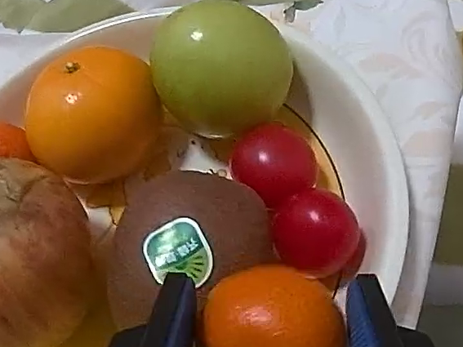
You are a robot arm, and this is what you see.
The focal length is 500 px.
Q: If the photo were a map with north at the top, would the green apple be south of the stickered kiwi?
A: no
Q: To drag a selection box from the center of the stickered kiwi to the center of the green apple in top-origin pixel coordinates, would the y displacement be negative or positive?
A: negative
Q: From which side should air be blown at the cream plate at pixel (373, 130) to move it toward the photo's middle, left or right?
A: right
Q: Going by the picture, should the cream plate at pixel (373, 130) be shifted left or right to make it more off-centre?
A: right
